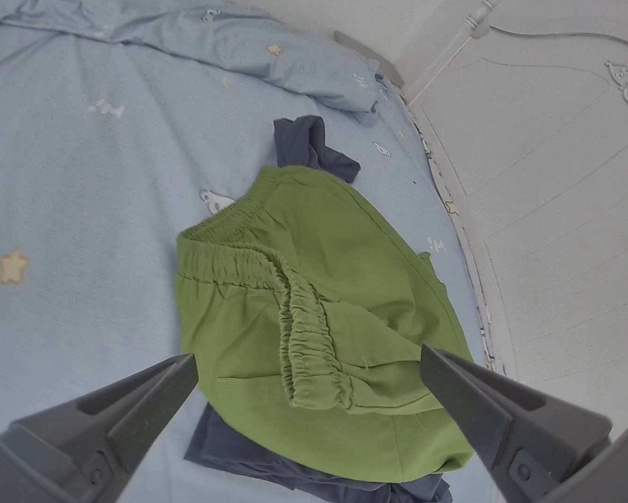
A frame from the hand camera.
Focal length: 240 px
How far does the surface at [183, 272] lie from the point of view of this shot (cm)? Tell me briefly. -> Looks like 19.0 cm.
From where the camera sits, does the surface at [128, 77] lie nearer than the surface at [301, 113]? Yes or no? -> Yes.
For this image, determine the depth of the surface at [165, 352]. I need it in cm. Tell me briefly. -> Approximately 18.1 cm.
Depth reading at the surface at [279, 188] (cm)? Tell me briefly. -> It's roughly 27.7 cm from the lens.
